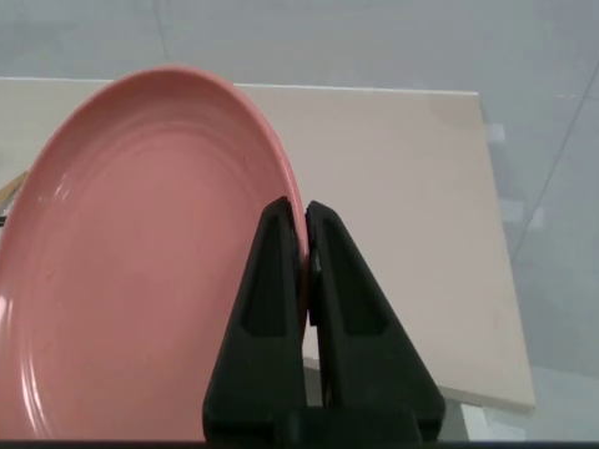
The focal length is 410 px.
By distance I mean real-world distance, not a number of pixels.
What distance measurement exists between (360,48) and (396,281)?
509mm

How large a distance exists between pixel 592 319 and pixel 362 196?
33.98 inches

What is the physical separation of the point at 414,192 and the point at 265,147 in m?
0.439

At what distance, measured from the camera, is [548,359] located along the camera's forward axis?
1194 mm

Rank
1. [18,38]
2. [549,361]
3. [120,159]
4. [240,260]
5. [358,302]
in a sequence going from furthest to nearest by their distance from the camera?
[549,361] > [18,38] > [120,159] > [240,260] > [358,302]

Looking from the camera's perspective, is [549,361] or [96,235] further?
[549,361]

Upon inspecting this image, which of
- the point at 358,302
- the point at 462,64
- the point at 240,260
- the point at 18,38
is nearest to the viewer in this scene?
the point at 358,302

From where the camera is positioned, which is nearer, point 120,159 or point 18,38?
point 120,159

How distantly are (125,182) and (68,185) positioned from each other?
0.103ft

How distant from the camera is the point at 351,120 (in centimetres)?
69.8

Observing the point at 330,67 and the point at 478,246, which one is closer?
the point at 478,246

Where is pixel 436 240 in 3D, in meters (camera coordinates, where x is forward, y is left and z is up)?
(0.469, -0.152, -0.018)

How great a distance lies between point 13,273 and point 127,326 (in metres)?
0.067

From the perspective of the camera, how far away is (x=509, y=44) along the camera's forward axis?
0.696 m

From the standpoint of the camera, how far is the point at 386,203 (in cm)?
52.3

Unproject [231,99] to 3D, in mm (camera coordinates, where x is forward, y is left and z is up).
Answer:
(137, 23, 42)

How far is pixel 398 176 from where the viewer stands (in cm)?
56.6

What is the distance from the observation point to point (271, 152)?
0.124m

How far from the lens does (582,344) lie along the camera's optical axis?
112.1cm

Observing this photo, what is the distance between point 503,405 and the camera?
0.328 metres

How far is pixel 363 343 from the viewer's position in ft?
0.256

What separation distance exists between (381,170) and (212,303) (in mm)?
471

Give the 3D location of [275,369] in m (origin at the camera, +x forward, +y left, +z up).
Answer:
(0.071, 0.004, -0.025)
